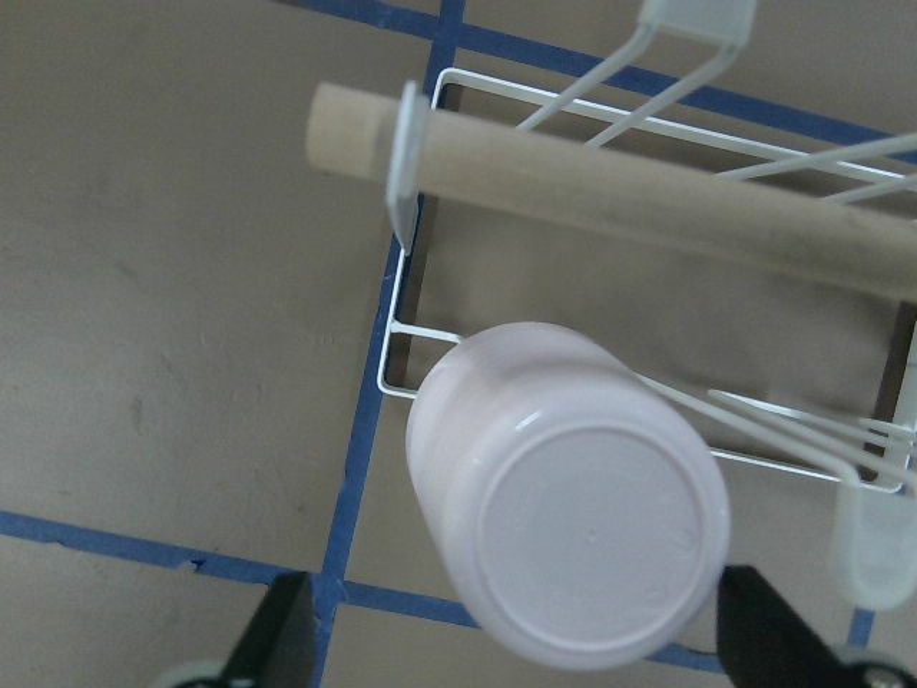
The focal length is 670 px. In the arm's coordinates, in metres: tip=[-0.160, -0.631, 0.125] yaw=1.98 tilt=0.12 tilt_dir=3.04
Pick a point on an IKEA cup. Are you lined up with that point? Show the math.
IKEA cup: pixel (573, 553)
Going straight down, the gripper lands at: (510, 583)
Offset right in the picture ≈ 0.008 m
Offset up in the picture ≈ 0.017 m
Picture right, in the arm's axes = (cos(yaw), sin(yaw)) = (cos(1.98), sin(1.98)) = (-0.398, 0.917)
Picture up, in the arm's axes = (-sin(yaw), cos(yaw)) = (-0.917, -0.398)
Move = offset right · picture right + offset up · picture up = 0.008 · (-0.398, 0.917) + 0.017 · (-0.917, -0.398) = (-0.019, 0.001) m
Goal = tip + move = (-0.160, -0.631) + (-0.019, 0.001) = (-0.179, -0.630) m
Distance to move = √((-0.019)² + 0.001²) = 0.019 m
Lined up (within 0.02 m)? 0.019 < 0.02, so yes
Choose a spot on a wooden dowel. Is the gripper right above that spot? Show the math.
Wooden dowel: pixel (602, 178)
Going straight down, the gripper lands at: (510, 583)
Offset right in the picture ≈ 0.009 m
Offset up in the picture ≈ 0.083 m
Picture right, in the arm's axes = (cos(yaw), sin(yaw)) = (cos(1.98), sin(1.98)) = (-0.398, 0.917)
Picture up, in the arm's axes = (-sin(yaw), cos(yaw)) = (-0.917, -0.398)
Move = offset right · picture right + offset up · picture up = 0.009 · (-0.398, 0.917) + 0.083 · (-0.917, -0.398) = (-0.080, -0.025) m
Goal = tip + move = (-0.160, -0.631) + (-0.080, -0.025) = (-0.240, -0.656) m
Distance to move = √((-0.080)² + (-0.025)²) = 0.084 m
Lined up (within 0.02 m)? 0.084 ≥ 0.02, so no
